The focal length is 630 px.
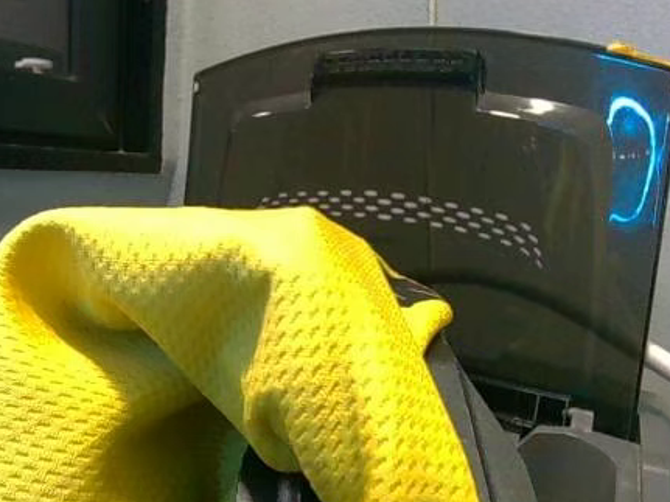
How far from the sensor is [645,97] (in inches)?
18.04

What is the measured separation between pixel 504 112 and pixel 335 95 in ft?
0.477

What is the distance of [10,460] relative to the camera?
0.214ft

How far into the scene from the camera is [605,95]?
46.8 centimetres

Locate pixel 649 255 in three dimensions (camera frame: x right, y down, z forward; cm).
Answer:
(22.7, 0.3, 47.1)

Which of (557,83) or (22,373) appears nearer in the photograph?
(22,373)

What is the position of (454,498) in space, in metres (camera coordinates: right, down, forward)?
(0.011, 0.024, 0.062)

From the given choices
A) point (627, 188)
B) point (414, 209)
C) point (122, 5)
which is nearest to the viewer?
point (627, 188)

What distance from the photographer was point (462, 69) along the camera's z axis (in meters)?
0.505

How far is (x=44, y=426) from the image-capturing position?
6.6cm

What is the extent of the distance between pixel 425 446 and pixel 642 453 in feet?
1.466

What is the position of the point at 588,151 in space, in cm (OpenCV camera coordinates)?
(18.8, -7.5, 48.1)

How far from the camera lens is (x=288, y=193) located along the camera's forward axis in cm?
58.8

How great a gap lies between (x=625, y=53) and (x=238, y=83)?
1.078ft

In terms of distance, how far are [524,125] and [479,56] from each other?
2.54 inches

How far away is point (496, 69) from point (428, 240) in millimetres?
148

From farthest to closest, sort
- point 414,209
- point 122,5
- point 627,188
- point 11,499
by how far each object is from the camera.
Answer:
point 122,5 > point 414,209 > point 627,188 > point 11,499

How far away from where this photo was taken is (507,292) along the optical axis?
20.47 inches

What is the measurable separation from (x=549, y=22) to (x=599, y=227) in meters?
0.264

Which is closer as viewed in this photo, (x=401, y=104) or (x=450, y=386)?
(x=450, y=386)

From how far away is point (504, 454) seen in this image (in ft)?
0.246

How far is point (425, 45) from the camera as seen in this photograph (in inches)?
20.25

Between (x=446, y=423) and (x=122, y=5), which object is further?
(x=122, y=5)
